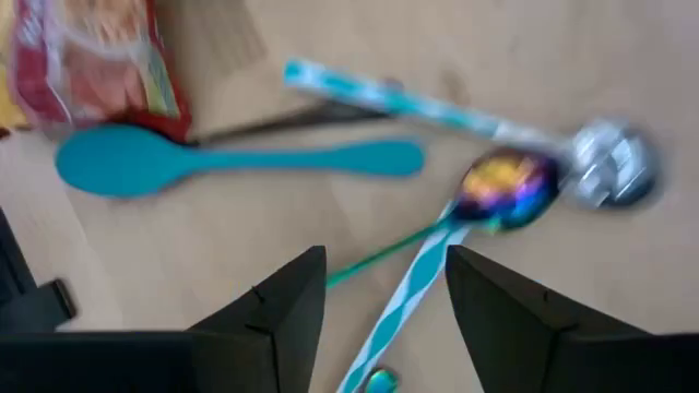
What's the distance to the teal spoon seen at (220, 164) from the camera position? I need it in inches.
6.9
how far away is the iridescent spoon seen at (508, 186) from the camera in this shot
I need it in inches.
6.0
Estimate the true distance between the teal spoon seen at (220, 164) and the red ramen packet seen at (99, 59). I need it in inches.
2.7
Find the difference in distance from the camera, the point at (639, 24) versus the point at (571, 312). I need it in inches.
3.4
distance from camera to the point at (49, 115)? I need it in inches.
6.5
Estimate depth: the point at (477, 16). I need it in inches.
6.3
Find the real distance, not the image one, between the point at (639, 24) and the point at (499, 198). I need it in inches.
3.7
